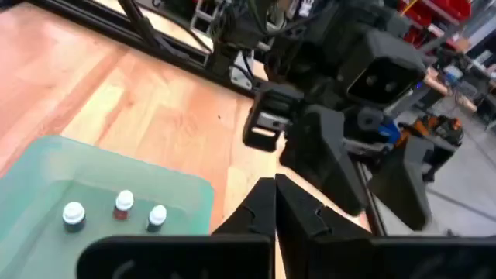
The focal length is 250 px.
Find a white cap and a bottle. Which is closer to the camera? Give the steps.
White cap: pixel (73, 214), depth ≈ 23.8 cm
Bottle: pixel (125, 201), depth ≈ 26.9 cm
Comparison: 23.8 < 26.9
Answer: white cap
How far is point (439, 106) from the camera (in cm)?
347.4
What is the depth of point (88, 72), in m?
0.407
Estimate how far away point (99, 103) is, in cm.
37.9
